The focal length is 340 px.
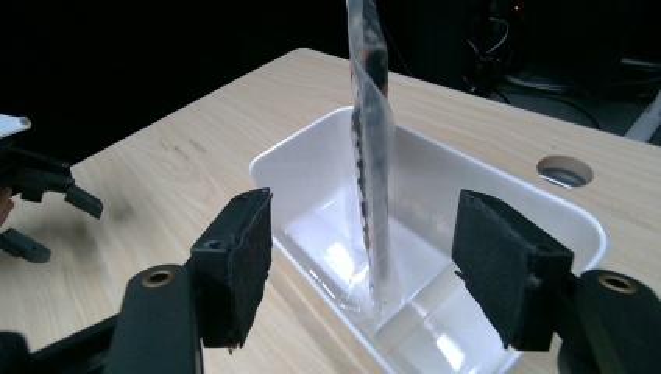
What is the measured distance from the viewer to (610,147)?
0.354 metres

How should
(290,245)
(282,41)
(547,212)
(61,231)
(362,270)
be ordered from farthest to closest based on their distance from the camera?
(282,41), (61,231), (290,245), (362,270), (547,212)

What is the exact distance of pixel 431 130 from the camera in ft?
1.408

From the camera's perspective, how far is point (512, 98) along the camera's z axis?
1.568 metres

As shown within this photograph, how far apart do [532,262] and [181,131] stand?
559mm

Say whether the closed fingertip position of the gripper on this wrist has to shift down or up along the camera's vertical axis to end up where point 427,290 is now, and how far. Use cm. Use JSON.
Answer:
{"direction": "down", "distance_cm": 6.2}

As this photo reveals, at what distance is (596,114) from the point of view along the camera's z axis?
4.550 ft

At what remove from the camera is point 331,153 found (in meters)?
0.346

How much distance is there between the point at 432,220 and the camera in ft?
1.021

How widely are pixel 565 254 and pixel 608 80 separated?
1.564 meters

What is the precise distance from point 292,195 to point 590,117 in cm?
154.5

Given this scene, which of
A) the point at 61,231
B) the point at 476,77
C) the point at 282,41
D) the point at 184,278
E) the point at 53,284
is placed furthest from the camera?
the point at 476,77

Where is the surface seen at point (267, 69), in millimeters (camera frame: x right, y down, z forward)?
(-121, -227, 655)

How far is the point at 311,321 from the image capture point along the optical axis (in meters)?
0.278

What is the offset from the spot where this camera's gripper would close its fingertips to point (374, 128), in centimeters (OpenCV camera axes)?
(0.8, -2.9, 1.7)

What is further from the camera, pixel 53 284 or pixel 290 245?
pixel 53 284

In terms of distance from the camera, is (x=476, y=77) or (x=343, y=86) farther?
(x=476, y=77)

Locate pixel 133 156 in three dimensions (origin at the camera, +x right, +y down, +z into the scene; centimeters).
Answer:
(-30.0, -4.6, 51.4)

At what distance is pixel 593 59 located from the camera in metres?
1.261

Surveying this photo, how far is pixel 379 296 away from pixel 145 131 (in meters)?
0.507

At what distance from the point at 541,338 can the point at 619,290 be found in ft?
0.060

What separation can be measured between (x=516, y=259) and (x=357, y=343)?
0.710 ft

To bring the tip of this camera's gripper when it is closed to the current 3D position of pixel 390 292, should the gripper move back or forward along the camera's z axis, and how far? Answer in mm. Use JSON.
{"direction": "forward", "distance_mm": 114}

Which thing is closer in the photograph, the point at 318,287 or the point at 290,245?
the point at 318,287

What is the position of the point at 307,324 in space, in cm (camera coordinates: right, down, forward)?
(-1.8, 11.3, 27.7)

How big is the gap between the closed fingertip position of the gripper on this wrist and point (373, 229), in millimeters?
71

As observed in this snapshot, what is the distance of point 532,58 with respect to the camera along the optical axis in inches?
63.04
